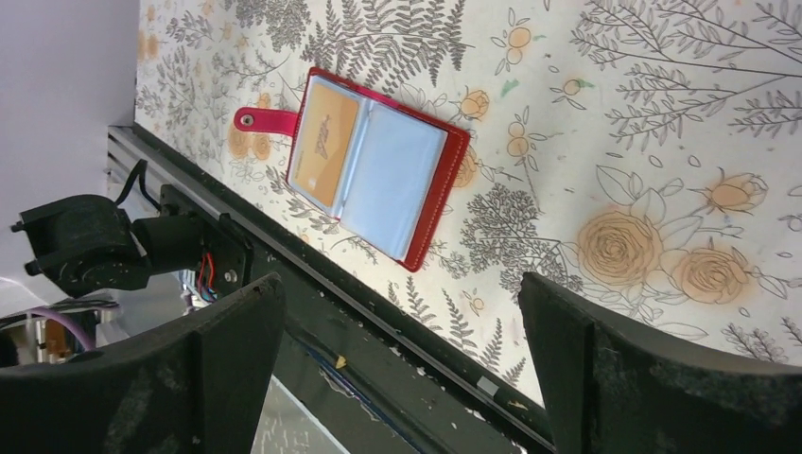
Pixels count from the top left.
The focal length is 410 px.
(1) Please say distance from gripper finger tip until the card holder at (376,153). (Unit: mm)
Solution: 160 mm
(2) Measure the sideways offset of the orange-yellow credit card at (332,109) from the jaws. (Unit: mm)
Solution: Left by 55 mm
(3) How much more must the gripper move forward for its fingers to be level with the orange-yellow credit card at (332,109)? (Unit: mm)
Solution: 189 mm
